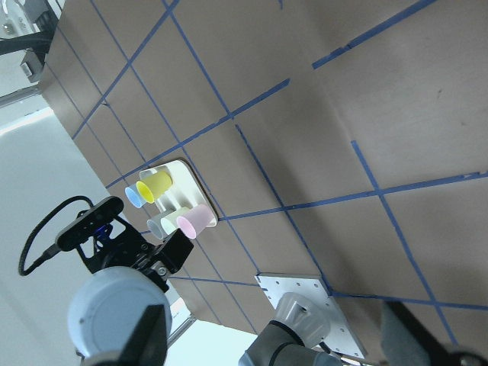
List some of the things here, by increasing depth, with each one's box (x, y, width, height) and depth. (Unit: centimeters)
yellow cup: [136, 171, 36, 33], 102.5 cm
white tray: [140, 159, 78, 68], 105.4 cm
light blue cup: [125, 184, 21, 24], 112.7 cm

